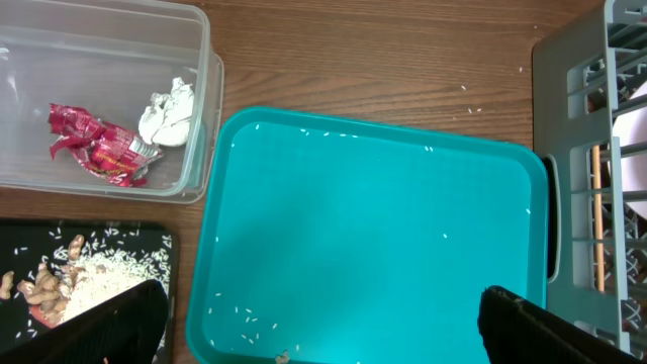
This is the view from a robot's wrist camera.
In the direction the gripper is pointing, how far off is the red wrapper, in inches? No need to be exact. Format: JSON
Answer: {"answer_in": 11}
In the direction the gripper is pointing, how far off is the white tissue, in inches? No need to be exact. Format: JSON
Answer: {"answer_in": 11}
